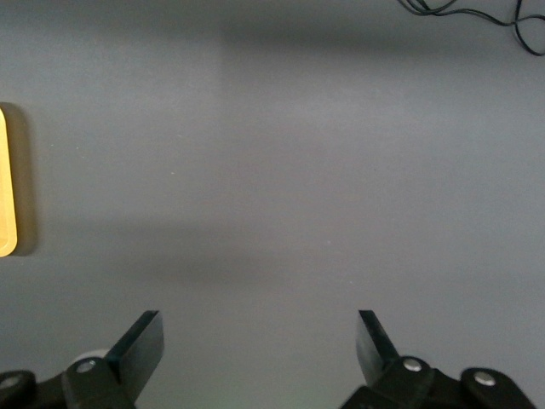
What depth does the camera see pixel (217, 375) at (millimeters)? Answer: 634 mm
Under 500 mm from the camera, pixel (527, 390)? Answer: nope
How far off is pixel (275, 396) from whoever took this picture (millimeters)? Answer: 642 mm
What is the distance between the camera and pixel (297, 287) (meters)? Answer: 0.597 m
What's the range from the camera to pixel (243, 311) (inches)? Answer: 23.9 in
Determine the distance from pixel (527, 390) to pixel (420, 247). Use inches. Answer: 14.6 in
